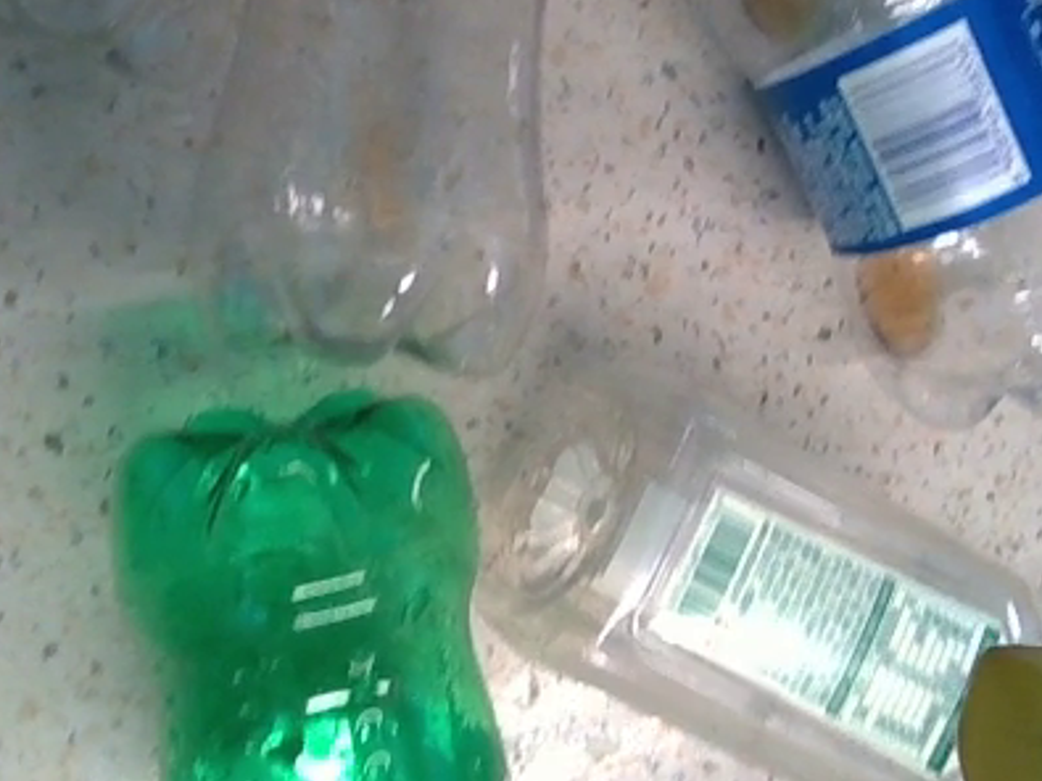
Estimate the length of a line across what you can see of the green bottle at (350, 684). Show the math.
Actual span ≈ 5.2 cm
Endpoints: (165, 709), (482, 667)
Span in pixels = √((482 - 165)² + (709 - 667)²) = 320 px
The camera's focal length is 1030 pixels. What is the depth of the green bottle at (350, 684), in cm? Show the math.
Distance from the camera = focal length · actual span / span in pixels = 1030 · 5.2 / 320 = 16.7 cm
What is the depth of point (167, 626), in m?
0.16
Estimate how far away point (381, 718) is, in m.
0.16
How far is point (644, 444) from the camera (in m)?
0.18
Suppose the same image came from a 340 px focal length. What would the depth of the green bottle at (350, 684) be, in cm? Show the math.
Distance from the camera = focal length · actual span / span in pixels = 340 · 5.2 / 320 = 5.5 cm
